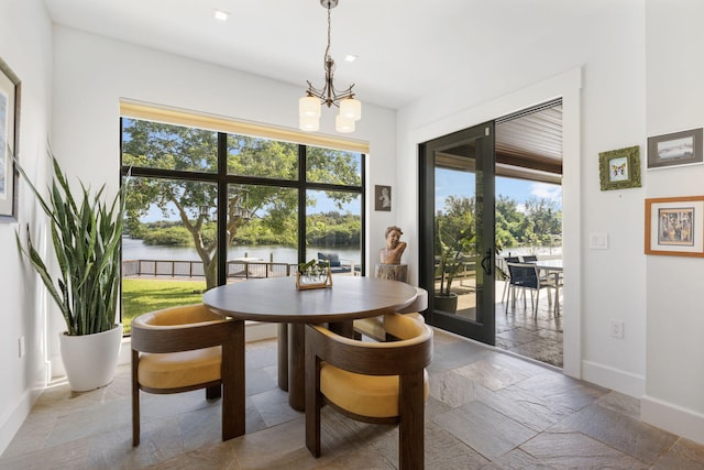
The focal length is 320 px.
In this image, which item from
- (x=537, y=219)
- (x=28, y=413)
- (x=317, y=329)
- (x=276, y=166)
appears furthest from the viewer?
(x=537, y=219)

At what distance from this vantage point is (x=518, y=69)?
9.80ft

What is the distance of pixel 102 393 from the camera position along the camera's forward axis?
2.38 metres

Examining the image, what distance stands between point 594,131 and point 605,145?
148 mm

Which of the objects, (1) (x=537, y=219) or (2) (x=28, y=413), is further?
(1) (x=537, y=219)

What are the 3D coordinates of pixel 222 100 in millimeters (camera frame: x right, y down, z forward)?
(-1338, -1389, 3307)

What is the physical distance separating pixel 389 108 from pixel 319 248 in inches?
84.9

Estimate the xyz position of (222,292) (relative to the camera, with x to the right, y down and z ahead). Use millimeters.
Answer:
(-874, 387, 2160)

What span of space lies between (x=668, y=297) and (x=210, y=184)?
152 inches

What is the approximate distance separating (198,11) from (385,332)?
2798 millimetres

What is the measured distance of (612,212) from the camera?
242 centimetres

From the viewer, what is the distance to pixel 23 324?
2.14 m

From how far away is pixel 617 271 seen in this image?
2.40 meters

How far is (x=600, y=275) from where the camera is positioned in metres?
2.49

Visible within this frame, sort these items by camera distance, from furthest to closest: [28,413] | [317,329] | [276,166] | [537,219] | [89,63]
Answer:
[537,219], [276,166], [89,63], [28,413], [317,329]

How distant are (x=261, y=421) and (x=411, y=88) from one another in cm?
367

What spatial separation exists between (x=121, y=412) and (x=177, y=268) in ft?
4.99

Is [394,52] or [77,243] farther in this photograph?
[394,52]

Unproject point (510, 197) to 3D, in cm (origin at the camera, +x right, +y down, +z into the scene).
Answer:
(283, -66, 568)

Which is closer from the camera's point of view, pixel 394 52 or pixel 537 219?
pixel 394 52

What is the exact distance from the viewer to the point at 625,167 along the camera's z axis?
2332 mm

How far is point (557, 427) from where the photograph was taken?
192cm

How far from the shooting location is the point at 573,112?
259 centimetres
